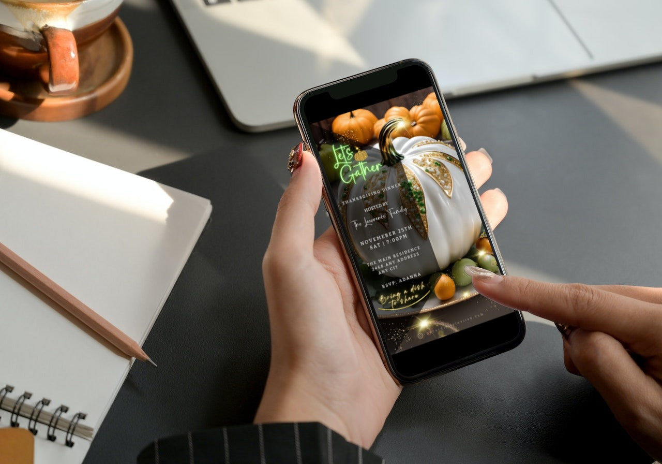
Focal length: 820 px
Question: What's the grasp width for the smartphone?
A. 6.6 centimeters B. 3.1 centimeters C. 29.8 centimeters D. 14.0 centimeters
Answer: A

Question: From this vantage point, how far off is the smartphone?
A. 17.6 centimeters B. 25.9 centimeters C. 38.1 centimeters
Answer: C

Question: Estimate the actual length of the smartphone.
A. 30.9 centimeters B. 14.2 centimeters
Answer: B

